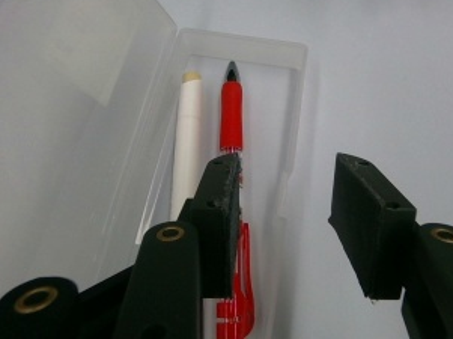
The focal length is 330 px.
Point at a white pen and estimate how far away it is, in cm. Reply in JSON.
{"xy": [187, 139], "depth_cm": 17.1}
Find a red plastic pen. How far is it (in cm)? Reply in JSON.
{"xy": [231, 116], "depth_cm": 16.9}
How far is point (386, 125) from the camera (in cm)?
18.0
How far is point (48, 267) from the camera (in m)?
0.11
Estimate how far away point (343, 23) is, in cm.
20.7
